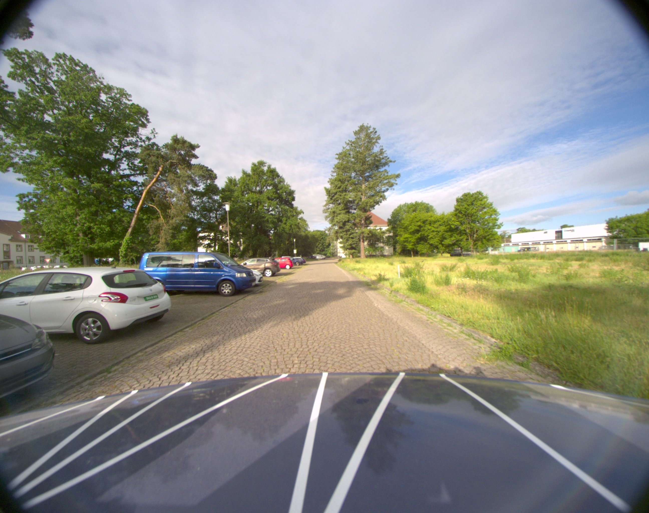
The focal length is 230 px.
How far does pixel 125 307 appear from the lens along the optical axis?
4.70 metres

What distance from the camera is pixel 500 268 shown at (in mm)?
19337

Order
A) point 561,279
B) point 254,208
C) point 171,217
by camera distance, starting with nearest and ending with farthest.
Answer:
point 561,279
point 171,217
point 254,208

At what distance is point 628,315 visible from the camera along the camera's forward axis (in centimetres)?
534

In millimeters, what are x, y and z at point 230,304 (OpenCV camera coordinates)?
(-3584, 1727, 8573)

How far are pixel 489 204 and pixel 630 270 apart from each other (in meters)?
27.7

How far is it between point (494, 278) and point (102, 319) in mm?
13115

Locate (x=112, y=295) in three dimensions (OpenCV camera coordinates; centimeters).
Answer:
(-432, 73, 462)

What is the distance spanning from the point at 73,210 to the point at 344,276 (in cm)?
3547

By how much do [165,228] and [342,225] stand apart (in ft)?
103

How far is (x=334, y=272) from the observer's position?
865 inches

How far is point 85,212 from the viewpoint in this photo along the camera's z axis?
28.3 meters

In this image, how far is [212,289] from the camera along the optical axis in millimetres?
9577

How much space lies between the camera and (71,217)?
99.2 feet

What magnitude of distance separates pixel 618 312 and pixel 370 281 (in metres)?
9.21

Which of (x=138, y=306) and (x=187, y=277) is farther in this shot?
(x=187, y=277)

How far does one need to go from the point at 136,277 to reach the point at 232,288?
4.29 metres

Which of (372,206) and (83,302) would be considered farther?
(372,206)

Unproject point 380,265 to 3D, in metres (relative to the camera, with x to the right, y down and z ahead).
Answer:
(6.58, 0.83, 27.51)

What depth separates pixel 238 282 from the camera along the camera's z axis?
9575 mm

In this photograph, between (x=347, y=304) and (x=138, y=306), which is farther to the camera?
(x=347, y=304)

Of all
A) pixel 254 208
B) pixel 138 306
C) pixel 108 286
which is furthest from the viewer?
pixel 254 208

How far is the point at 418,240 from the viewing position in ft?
183
